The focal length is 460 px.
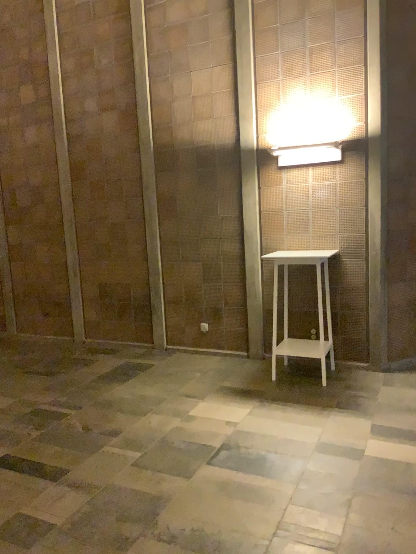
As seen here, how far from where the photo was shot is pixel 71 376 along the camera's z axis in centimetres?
461

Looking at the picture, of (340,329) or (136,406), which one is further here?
(340,329)

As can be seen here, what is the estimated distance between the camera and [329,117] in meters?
4.34

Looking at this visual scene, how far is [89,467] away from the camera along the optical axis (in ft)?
9.57

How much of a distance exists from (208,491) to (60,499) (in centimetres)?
83

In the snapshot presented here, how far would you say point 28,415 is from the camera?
12.3ft

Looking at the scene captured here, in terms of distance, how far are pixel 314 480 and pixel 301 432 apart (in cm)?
58

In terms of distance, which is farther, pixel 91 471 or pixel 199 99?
pixel 199 99

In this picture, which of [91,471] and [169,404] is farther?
[169,404]

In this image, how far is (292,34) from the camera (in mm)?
4391

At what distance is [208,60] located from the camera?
4.79 m

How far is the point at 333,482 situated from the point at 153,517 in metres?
1.04

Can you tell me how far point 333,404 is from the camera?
3697mm

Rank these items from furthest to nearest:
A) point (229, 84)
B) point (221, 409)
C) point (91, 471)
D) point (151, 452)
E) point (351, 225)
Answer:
1. point (229, 84)
2. point (351, 225)
3. point (221, 409)
4. point (151, 452)
5. point (91, 471)

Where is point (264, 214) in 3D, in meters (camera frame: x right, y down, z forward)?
(0.59, -0.58, 4.72)

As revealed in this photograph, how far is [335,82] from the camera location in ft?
14.0

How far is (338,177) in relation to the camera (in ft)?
14.4

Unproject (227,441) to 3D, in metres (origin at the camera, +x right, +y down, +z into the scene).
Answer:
(0.14, 1.18, 3.17)

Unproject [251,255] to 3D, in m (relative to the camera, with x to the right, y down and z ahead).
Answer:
(0.46, -0.16, 4.83)

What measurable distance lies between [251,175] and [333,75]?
1190 millimetres

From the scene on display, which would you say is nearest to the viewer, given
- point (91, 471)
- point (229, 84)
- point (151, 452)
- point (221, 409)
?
point (91, 471)

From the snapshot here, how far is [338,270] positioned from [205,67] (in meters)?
2.51

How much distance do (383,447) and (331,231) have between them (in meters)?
2.15
